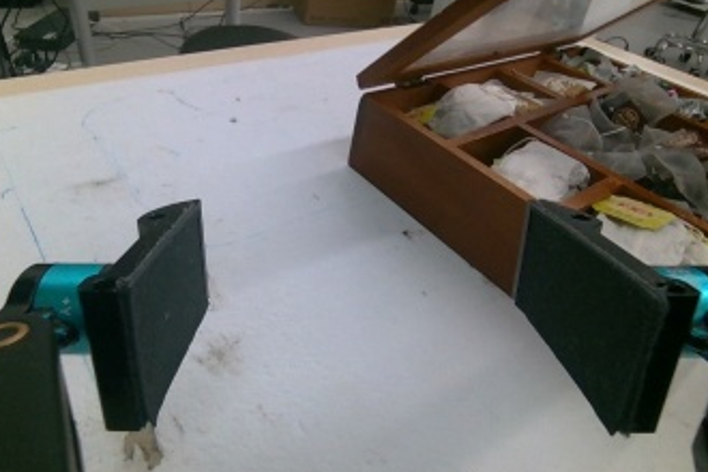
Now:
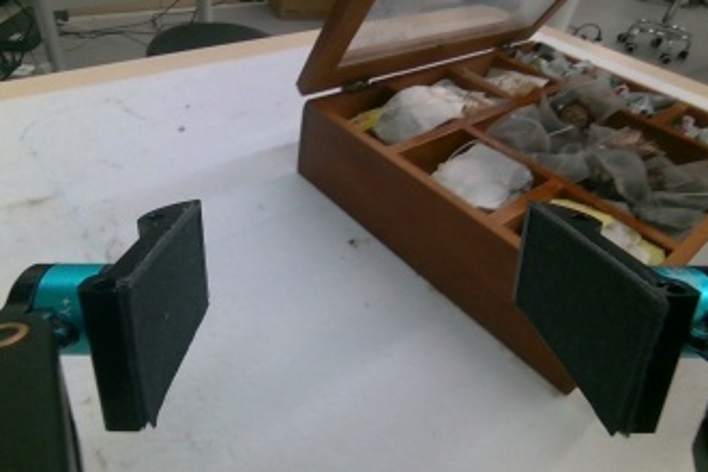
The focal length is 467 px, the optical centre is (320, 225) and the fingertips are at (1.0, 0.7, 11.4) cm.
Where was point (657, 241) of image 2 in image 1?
out of view
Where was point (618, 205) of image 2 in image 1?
[678, 203]
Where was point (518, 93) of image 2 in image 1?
[567, 94]
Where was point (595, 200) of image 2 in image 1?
[654, 198]
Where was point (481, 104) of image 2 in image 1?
[531, 103]
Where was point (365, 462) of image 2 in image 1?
[431, 440]
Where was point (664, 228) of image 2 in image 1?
out of view
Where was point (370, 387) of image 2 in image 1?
[430, 370]
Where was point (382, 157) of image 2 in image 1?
[442, 149]
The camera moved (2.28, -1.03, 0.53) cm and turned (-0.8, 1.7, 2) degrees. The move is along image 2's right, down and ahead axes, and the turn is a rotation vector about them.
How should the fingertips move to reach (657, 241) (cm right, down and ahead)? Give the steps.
In image 1: out of view, so can't triangulate
Estimated depth ≈ 20.8 cm
Right of the camera ≈ 15.2 cm
Down from the camera ≈ 0.7 cm
Offset = (right, down, depth) − fingertips = (15.2, 0.7, 20.8) − (1.0, 0.7, 11.4) = (14.2, 0.0, 9.4) cm
If I closed now, would that point be between the fingertips? no
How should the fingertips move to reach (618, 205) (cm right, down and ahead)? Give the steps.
In image 1: (678, 203)
Lens distortion: small
With the camera's turn undone = (678, 203) rotated by (0.8, -1.7, -2) degrees = (656, 185)
Disparity in x = 656 − 618 = 38 px
Pixels from centre = 656 − 320 = 336 px
Depth = (focal length × move right − pixels from centre × move ahead) / disparity = (467 × 2.28 − 336 × 0.53) / 38 = (1064.76 − 178.08) / 38 = 886.68 / 38 = 23.3 cm
Right of the camera = (x − centre x) × depth / focal length = (618 − 320) × 23.3 / 467 = 14.9 cm
Down from the camera = (y − centre y) × depth / focal length = (205 − 225) × 23.3 / 467 = -1.0 cm
Offset = (right, down, depth) − fingertips = (14.9, -1.0, 23.3) − (1.0, 0.7, 11.4) = (13.9, -1.7, 11.9) cm
If I closed now, would that point be between the fingertips? no
